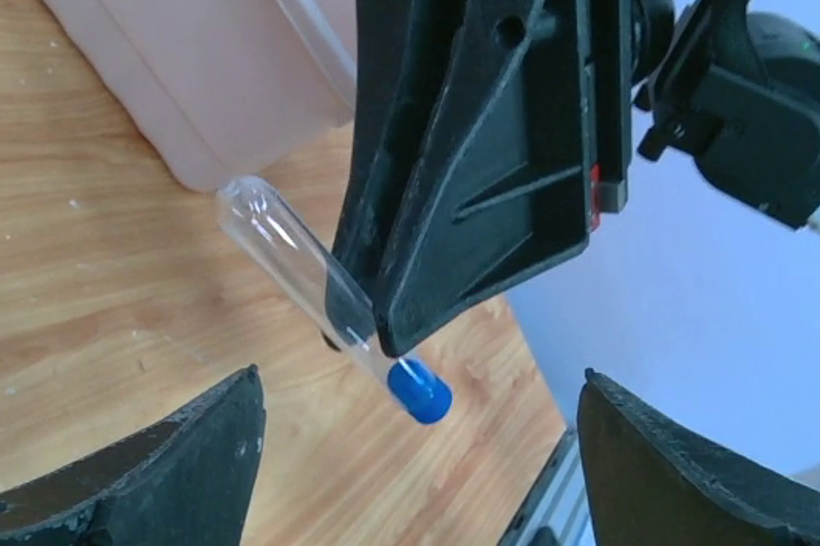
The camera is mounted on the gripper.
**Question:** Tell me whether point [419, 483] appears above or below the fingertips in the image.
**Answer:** Below.

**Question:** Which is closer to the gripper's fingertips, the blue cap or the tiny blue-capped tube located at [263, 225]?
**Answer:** The blue cap.

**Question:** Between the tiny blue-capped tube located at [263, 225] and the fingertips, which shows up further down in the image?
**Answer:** The fingertips.

